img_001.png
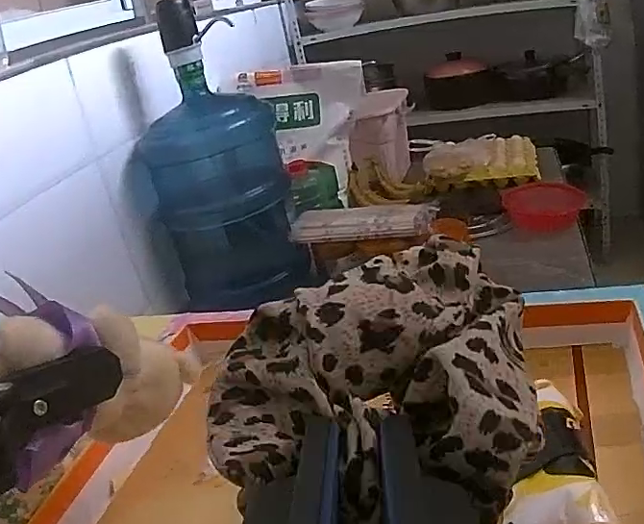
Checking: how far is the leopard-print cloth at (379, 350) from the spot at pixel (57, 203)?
34.6 inches
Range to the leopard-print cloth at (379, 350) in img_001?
5.0 inches
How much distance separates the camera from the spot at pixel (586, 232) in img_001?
78.7 inches
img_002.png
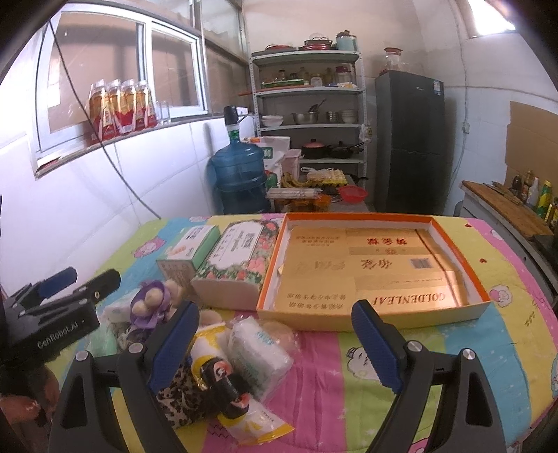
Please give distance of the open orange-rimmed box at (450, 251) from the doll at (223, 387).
14.7 inches
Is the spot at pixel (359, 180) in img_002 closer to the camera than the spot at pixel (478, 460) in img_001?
no
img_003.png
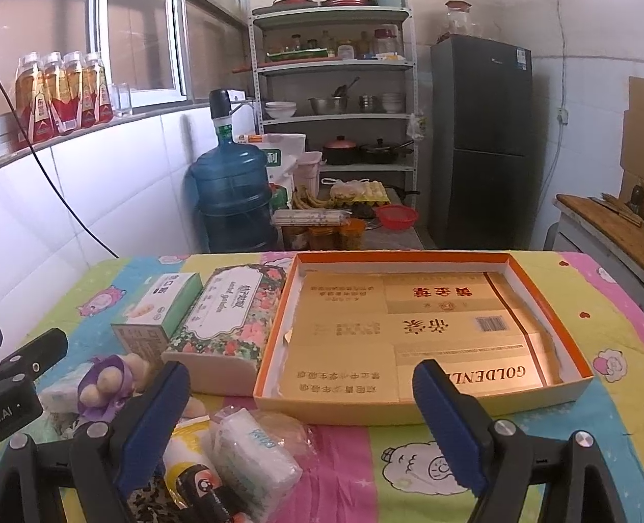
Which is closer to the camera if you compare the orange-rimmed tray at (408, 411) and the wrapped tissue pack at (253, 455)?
the wrapped tissue pack
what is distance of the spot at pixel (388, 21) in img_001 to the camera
73.4 inches
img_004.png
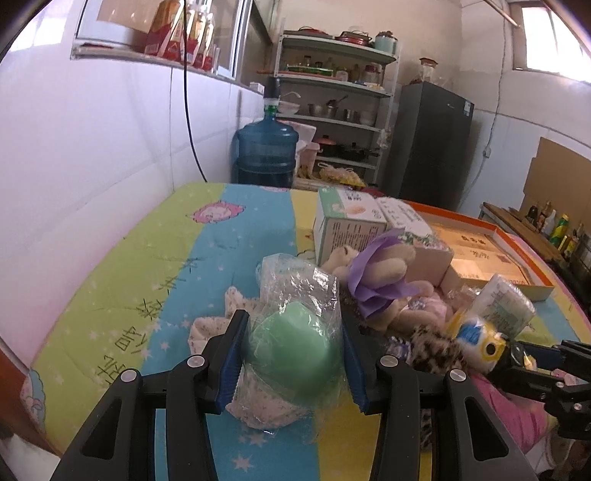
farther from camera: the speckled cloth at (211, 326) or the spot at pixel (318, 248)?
the spot at pixel (318, 248)
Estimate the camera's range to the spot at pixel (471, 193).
68.8 inches
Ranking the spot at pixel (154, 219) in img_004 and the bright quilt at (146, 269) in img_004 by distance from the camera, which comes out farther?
the spot at pixel (154, 219) in img_004
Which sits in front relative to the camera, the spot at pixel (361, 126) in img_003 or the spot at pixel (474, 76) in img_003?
the spot at pixel (474, 76) in img_003
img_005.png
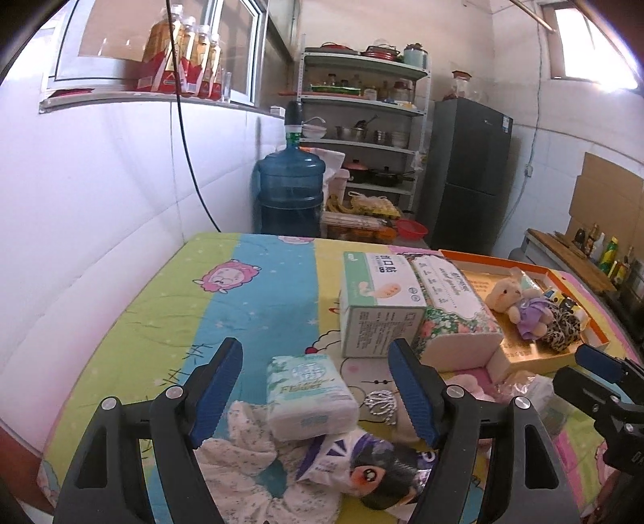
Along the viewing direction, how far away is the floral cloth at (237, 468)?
4.5 inches
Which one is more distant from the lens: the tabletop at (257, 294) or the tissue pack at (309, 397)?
the tabletop
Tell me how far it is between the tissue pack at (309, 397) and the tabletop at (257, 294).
7.1 inches
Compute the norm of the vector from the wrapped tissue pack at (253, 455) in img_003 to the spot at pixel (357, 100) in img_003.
89.3 inches
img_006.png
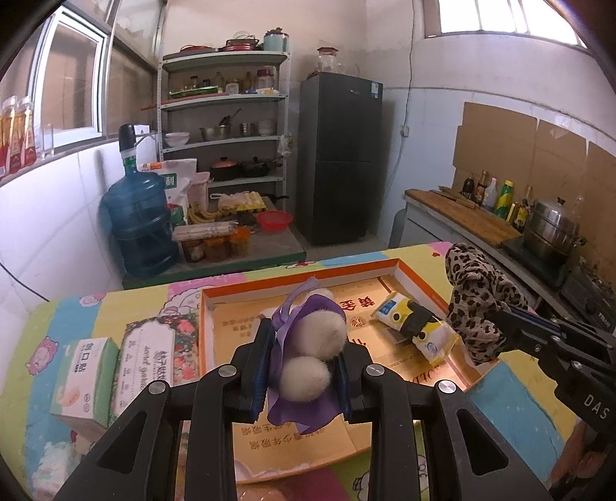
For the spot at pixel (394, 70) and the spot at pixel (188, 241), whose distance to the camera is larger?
the spot at pixel (394, 70)
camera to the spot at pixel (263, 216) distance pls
47.3 inches
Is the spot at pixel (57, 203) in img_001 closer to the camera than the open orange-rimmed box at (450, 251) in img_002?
no
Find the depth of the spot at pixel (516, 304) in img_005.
9.8 inches
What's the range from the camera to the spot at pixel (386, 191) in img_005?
75.5 inches
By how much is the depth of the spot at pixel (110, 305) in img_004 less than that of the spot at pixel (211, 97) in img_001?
34.6 inches
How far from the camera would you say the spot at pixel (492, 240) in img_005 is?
72.9 inches
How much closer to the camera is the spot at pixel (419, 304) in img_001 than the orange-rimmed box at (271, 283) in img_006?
6.9 inches
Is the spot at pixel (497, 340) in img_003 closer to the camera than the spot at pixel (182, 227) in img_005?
yes
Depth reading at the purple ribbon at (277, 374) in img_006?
3.4 inches
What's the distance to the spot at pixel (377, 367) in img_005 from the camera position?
8.4 inches
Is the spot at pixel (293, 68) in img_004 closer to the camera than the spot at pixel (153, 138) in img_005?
no
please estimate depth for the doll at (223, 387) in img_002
5.2 inches
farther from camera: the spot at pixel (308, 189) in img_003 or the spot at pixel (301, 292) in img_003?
the spot at pixel (308, 189) in img_003
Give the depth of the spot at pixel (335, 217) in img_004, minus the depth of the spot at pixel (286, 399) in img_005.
3.6 inches
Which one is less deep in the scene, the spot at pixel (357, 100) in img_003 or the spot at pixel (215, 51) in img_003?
the spot at pixel (215, 51) in img_003
